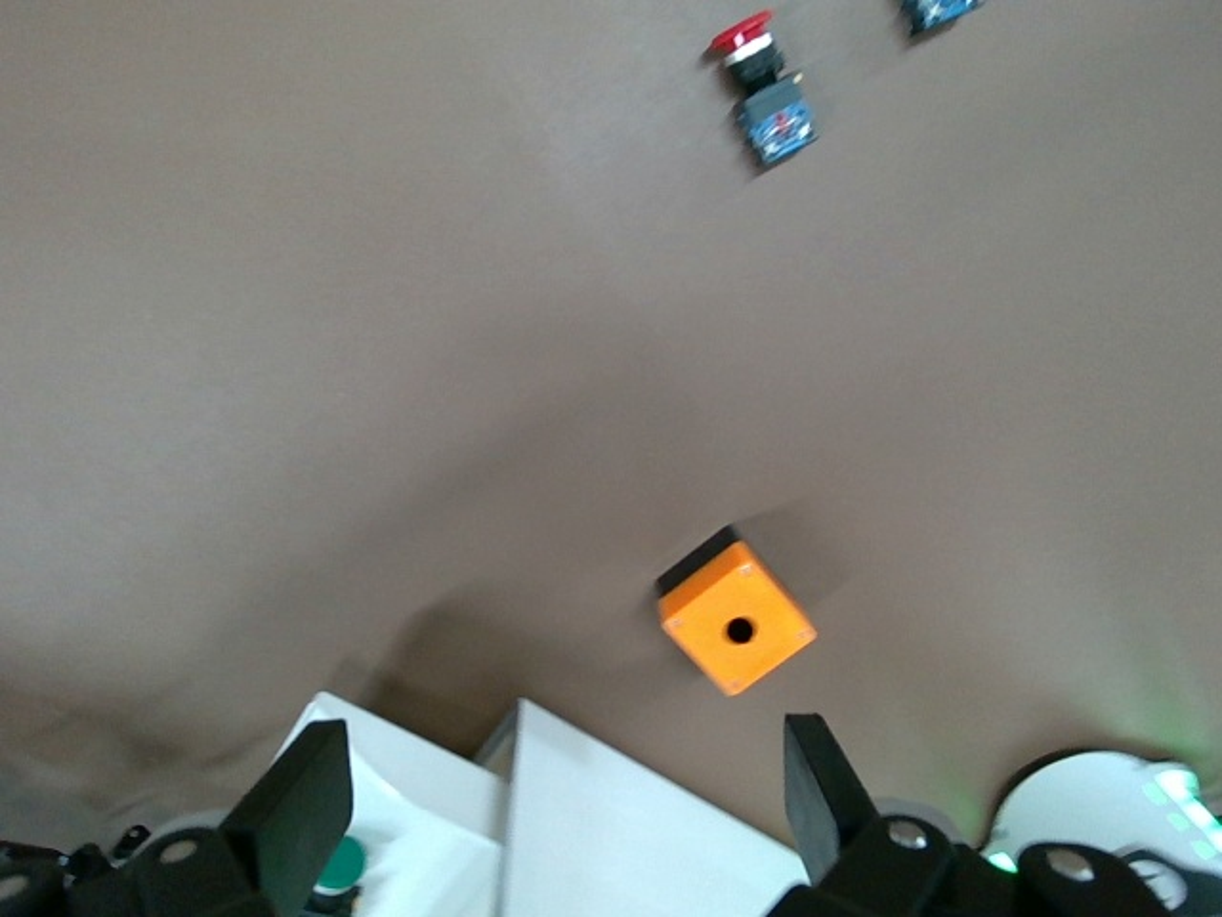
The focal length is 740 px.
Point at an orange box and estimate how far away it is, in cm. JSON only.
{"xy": [722, 606], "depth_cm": 49.0}
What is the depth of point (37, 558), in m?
0.520
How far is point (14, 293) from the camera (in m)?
0.463
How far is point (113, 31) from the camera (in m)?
0.421
